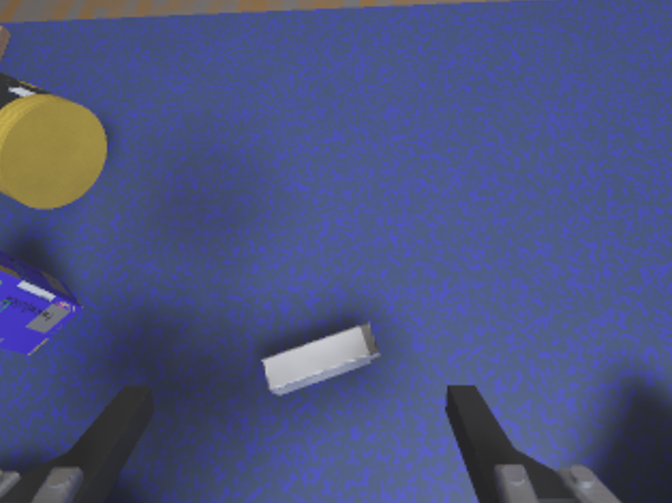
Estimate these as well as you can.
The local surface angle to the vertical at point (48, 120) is 0 degrees.
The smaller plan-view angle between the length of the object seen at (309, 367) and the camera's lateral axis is 18 degrees.
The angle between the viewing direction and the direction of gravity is 24 degrees.
